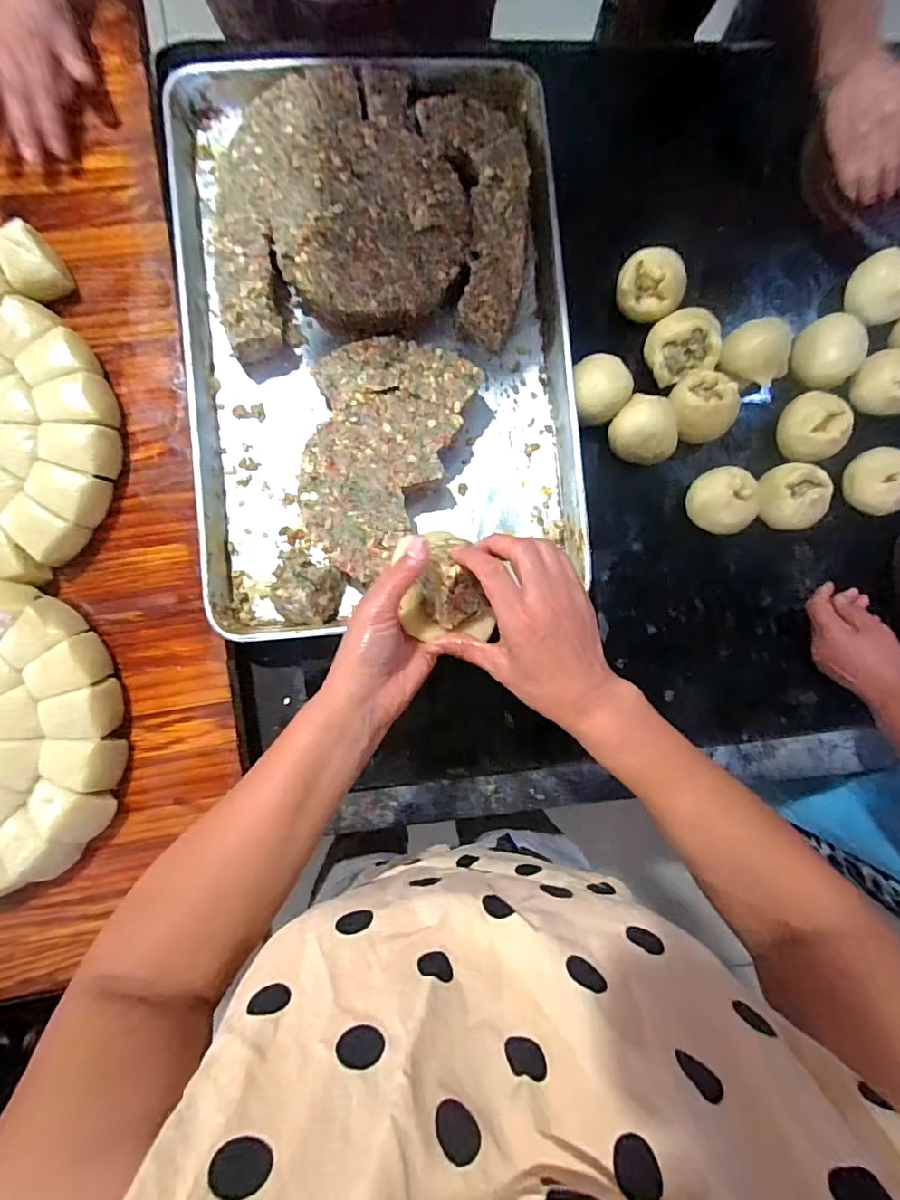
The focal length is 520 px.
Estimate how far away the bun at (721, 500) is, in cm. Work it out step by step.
Edge pixels: (684, 502), (759, 501)
True size ≈ 8.5 cm
Size in pixels = sqrt((759 - 684)^2 + (502 - 501)^2) = 75 px
Depth = focal length * true size / size in pixels = 520 * 8.5 / 75 = 58.9 cm
